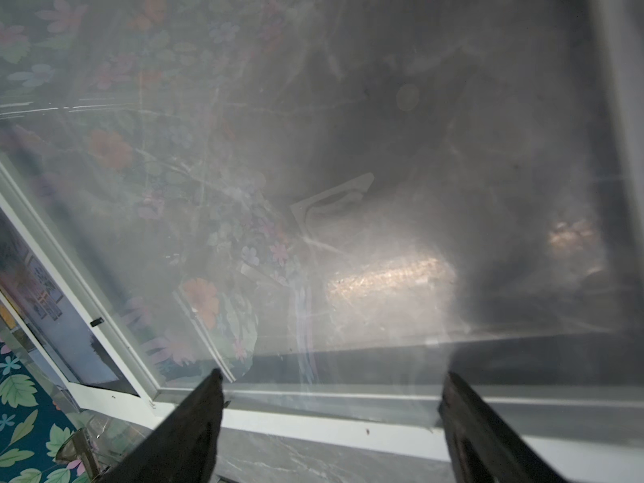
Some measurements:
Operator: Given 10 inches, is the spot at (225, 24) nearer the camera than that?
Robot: Yes.
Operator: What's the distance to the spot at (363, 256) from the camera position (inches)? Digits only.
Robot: 4.6
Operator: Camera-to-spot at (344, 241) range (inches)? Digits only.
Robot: 4.6
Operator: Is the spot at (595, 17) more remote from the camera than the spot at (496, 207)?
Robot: No.
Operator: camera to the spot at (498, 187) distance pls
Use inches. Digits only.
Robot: 3.3
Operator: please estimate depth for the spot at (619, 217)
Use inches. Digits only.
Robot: 2.9
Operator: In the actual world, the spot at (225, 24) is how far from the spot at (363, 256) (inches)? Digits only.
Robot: 3.9
